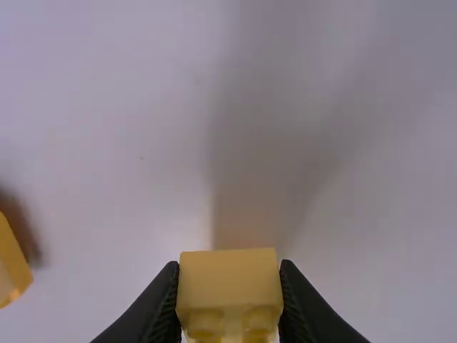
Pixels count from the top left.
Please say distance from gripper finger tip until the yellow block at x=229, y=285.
Close to 10 millimetres.
